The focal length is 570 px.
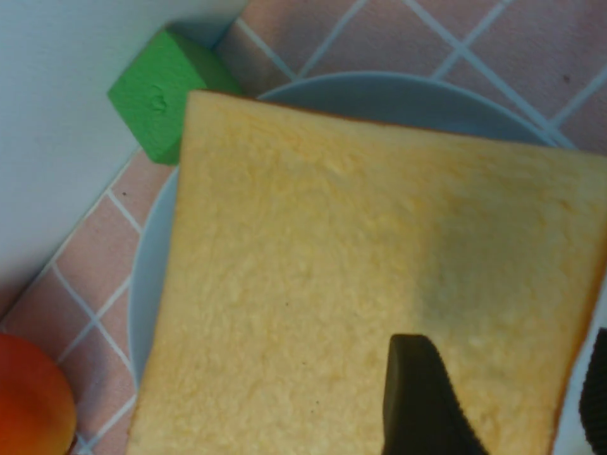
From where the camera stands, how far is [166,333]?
0.563 feet

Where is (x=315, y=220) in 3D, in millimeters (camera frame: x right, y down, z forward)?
(3, -2, 153)

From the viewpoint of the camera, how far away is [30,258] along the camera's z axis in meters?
0.272

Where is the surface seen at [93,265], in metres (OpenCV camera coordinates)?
(-0.101, 0.018, 0.273)

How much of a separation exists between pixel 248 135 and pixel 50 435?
163 millimetres

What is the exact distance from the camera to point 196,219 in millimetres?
167

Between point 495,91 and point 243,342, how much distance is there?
123 millimetres

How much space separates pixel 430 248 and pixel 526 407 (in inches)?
1.66

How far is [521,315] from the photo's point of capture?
0.132 m

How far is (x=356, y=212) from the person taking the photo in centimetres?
14.8

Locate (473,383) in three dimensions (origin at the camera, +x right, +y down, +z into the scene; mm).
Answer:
(40, 37, 136)

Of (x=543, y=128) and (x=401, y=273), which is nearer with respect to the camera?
(x=401, y=273)

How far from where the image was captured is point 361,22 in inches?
8.63

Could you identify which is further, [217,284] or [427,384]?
[217,284]

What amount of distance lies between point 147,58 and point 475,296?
0.149 metres

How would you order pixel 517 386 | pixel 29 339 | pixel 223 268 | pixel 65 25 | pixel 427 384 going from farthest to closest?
pixel 29 339 → pixel 65 25 → pixel 223 268 → pixel 517 386 → pixel 427 384

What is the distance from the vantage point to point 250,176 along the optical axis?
162 millimetres

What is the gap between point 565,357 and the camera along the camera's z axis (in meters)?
0.130

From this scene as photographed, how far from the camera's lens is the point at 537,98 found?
19.7cm

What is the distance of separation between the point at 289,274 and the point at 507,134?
8.5 centimetres

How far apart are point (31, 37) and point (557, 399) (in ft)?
0.592

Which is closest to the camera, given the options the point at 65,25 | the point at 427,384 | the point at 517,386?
the point at 427,384

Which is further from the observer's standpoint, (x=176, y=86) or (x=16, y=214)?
(x=16, y=214)
